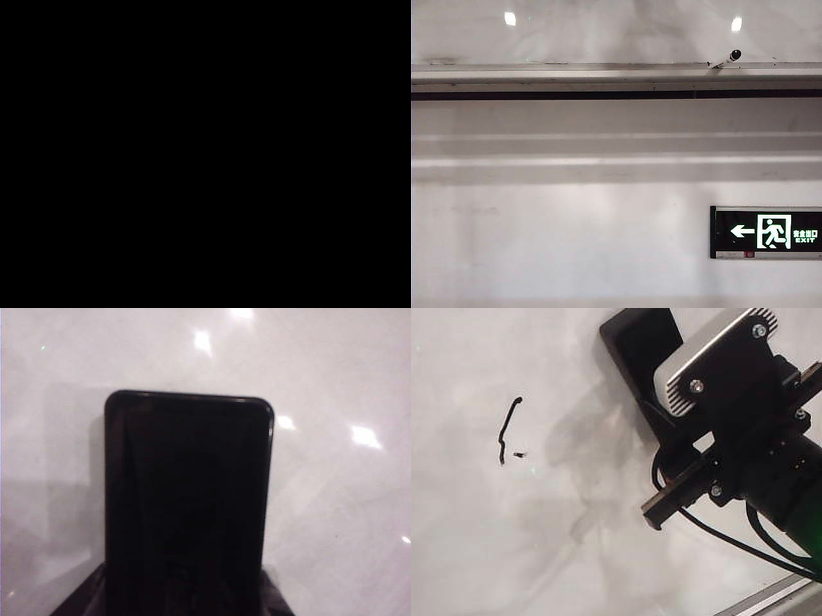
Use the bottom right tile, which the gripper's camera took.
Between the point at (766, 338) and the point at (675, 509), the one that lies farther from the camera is the point at (675, 509).
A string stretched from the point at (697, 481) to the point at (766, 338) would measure 10.4 cm.
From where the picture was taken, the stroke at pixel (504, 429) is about 33.0 cm away.
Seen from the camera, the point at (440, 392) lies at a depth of 30.0 cm.
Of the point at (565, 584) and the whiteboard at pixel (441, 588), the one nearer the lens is the whiteboard at pixel (441, 588).
